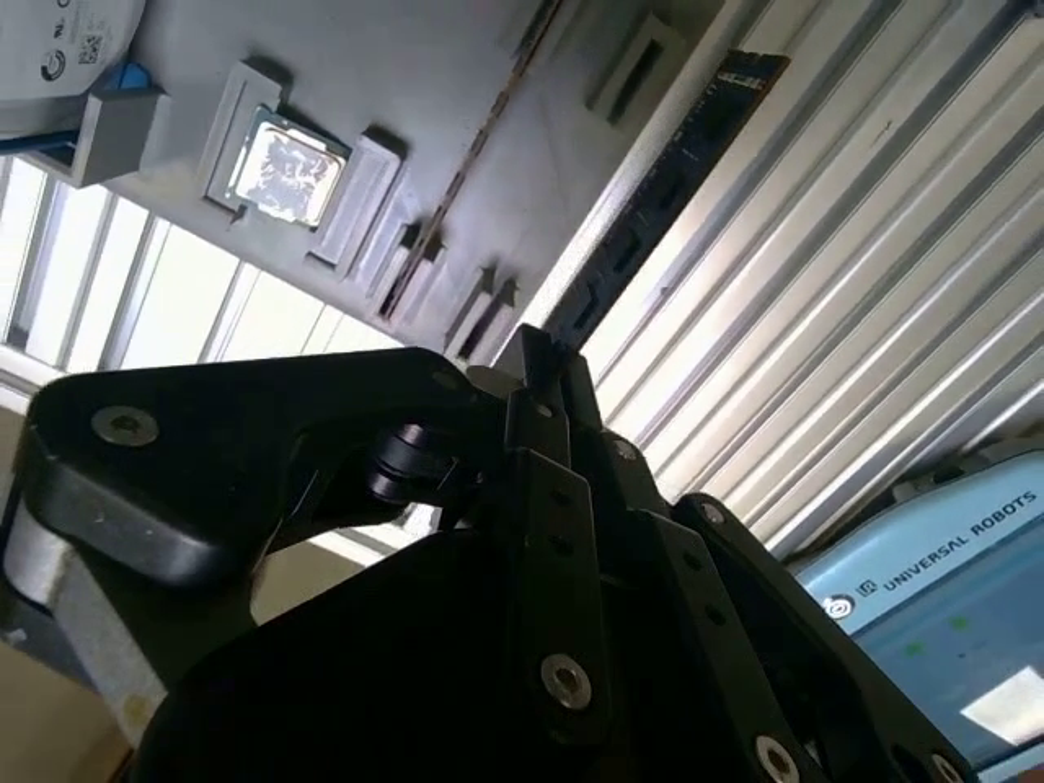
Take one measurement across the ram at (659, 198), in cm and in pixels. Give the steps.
True size ≈ 7.3 cm
Edges: (559, 342), (761, 54)
Apparent size = sqrt((761 - 559)^2 + (342 - 54)^2) = 352 px
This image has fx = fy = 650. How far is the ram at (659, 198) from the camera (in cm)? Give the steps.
Depth = focal length * true size / apparent size = 650 * 7.3 / 352 = 13.5 cm
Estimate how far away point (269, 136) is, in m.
0.233
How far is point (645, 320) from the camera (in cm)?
28.7
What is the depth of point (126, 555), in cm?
6.6
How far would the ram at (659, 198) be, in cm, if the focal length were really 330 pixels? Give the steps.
Depth = focal length * true size / apparent size = 330 * 7.3 / 352 = 6.8 cm
